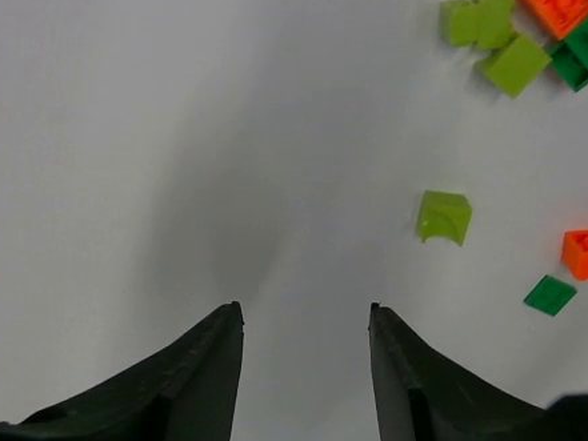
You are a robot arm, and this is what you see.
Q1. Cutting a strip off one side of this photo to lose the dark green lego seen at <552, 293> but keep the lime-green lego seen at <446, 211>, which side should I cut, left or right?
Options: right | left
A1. right

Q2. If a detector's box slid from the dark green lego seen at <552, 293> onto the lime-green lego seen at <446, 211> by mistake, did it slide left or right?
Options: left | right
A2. left

